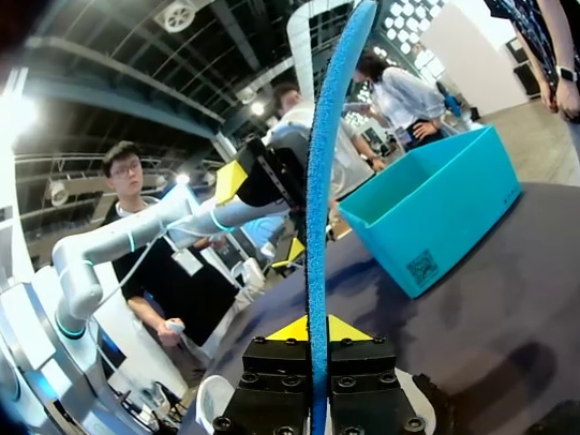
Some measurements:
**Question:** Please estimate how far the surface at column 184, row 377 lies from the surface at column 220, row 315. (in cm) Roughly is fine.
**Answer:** roughly 252 centimeters

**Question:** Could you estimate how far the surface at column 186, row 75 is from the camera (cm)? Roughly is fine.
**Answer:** roughly 429 centimeters

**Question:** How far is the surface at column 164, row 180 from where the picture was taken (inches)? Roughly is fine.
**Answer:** roughly 253 inches

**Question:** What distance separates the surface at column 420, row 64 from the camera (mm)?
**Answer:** roughly 4569 millimeters

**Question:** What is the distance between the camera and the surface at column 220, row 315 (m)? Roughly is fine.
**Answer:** roughly 0.90 meters

